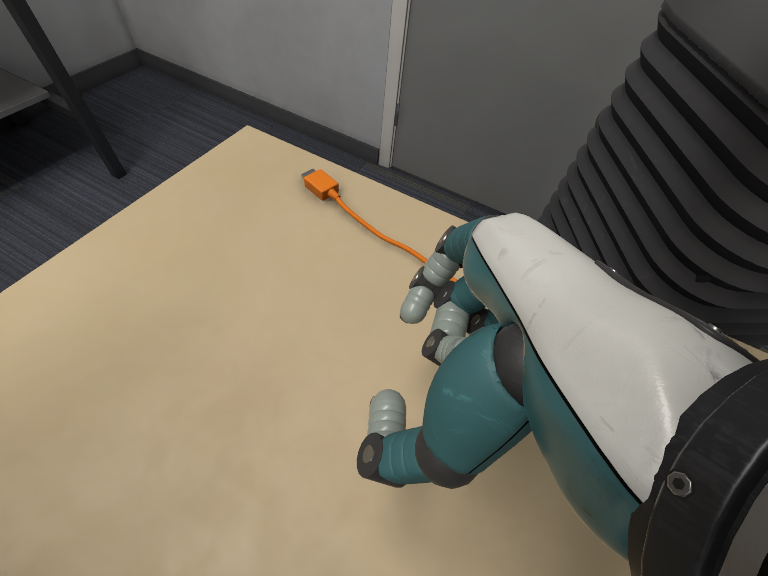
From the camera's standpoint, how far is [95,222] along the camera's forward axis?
1363mm

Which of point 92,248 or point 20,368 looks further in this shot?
point 92,248

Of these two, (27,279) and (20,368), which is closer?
(20,368)

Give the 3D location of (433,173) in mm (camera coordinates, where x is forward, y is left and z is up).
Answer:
(1594, -210, 486)

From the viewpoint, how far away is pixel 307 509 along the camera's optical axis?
0.689 feet

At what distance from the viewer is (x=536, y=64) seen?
1127 mm

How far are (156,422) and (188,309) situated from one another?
0.081m

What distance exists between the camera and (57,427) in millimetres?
223

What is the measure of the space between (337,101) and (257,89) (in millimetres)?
450

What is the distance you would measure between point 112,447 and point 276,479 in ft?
0.322

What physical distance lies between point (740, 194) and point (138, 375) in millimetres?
603

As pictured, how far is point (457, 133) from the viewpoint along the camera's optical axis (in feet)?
4.628

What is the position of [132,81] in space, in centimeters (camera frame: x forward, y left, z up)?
(190.4, 127.4, 104.6)

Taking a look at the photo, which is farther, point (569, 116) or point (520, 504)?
point (569, 116)

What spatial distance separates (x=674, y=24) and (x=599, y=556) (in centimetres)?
61.9

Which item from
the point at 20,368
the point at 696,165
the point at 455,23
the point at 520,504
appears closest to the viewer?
the point at 520,504

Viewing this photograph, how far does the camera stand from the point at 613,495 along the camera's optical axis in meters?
0.064

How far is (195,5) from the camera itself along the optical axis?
1.572 metres

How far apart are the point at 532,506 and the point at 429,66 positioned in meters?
1.389

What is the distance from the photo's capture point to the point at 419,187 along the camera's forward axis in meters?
1.620

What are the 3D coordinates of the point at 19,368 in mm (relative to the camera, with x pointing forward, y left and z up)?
(241, 234, -52)

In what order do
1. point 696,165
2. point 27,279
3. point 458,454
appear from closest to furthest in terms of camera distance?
point 458,454 → point 27,279 → point 696,165

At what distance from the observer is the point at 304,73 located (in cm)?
154.2
